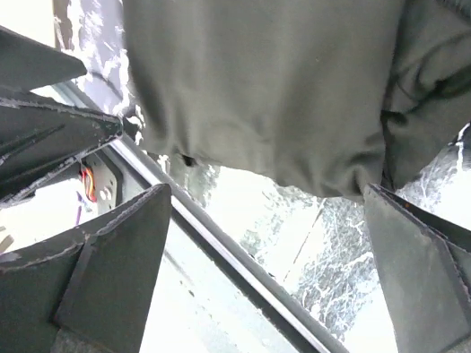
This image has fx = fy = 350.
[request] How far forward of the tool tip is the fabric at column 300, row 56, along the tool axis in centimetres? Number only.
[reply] 5.8
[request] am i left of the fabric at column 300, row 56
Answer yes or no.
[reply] yes
